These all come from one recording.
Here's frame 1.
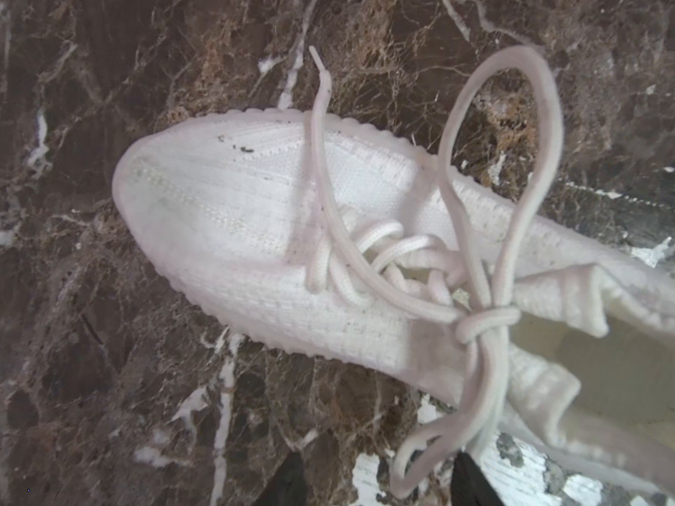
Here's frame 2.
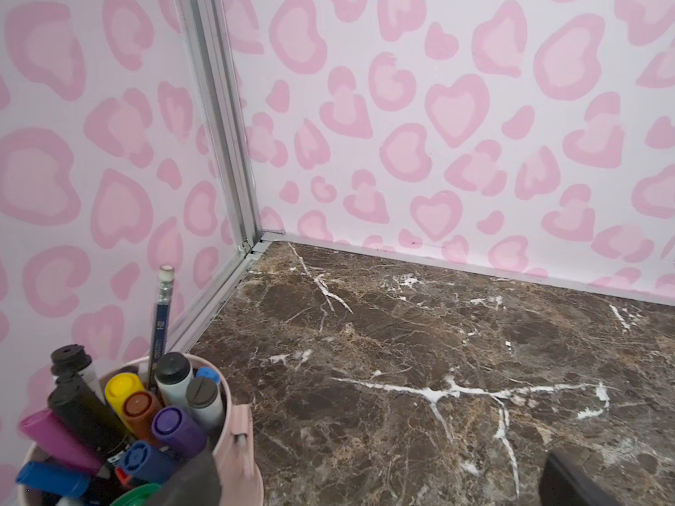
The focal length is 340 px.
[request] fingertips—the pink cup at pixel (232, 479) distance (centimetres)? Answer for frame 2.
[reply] 14.2 cm
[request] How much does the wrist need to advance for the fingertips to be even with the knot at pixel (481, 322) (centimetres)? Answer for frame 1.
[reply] 1.1 cm
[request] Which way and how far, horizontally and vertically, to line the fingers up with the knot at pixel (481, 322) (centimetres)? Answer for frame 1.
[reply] Right by 2.8 cm, up by 4.0 cm
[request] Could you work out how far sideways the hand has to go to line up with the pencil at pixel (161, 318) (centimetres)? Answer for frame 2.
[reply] Left by 11.1 cm
